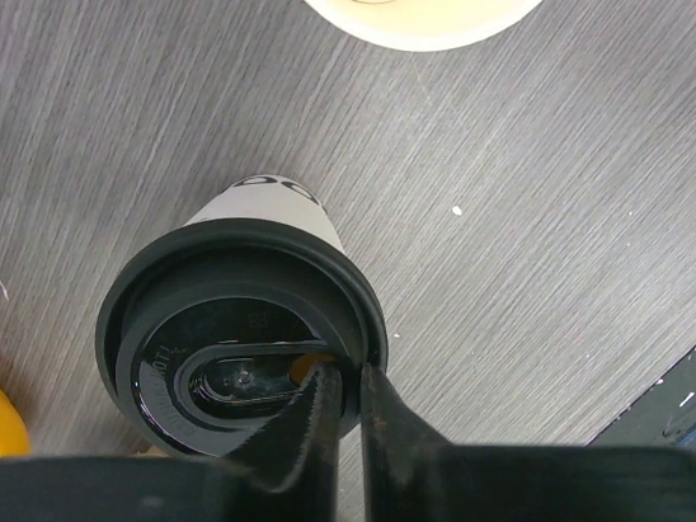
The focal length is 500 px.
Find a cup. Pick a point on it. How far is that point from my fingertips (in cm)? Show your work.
Where the fingertips would meet: at (349, 368), depth ≈ 14.9 cm
Cup: at (216, 323), depth ≈ 13.9 cm
Ahead = object depth − fingertip depth = 13.9 − 14.9 = -1.0 cm
Right of the fingertips ≈ -3.7 cm
Down from the fingertips ≈ -1.4 cm
Straight-line distance = √(ahead² + right² + down²) = √((-1.0)² + (-3.7)² + (-1.4)²) = 4.1 cm
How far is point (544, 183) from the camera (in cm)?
25.7
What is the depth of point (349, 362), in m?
0.145
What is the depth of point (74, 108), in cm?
22.0
